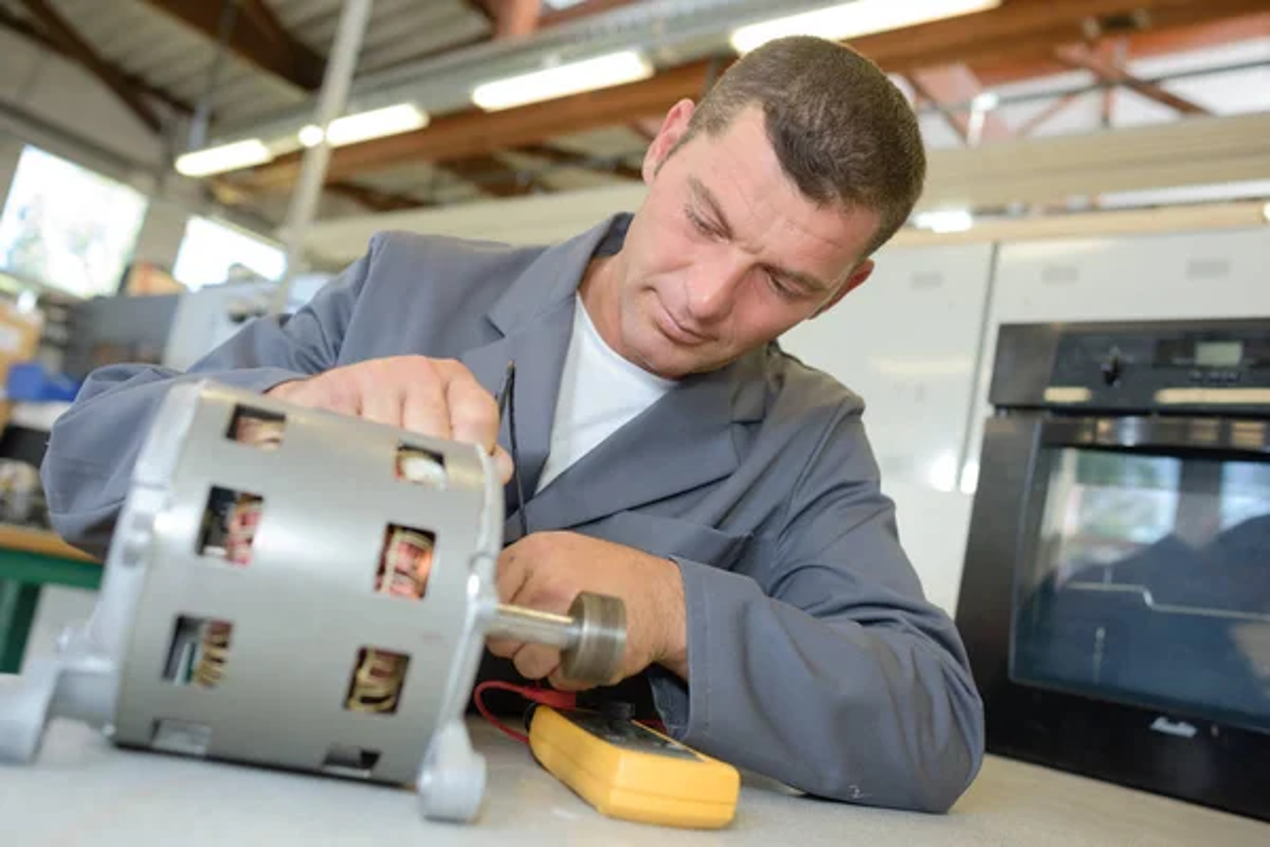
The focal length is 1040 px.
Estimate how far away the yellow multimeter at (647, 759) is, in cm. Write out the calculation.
Edge pixels: (527, 729), (735, 818)
Real size: about 13.0 cm
Size in the image = sqrt((735 - 527)^2 + (818 - 729)^2) = 226 px
Distance = focal length * real size / size in the image = 1040 * 13.0 / 226 = 59.8 cm
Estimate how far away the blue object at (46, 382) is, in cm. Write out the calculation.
Edge pixels: (5, 384), (79, 385)
Real size: about 21.1 cm
Size in the image = sqrt((79 - 5)^2 + (385 - 384)^2) = 74 px
Distance = focal length * real size / size in the image = 1040 * 21.1 / 74 = 296.5 cm
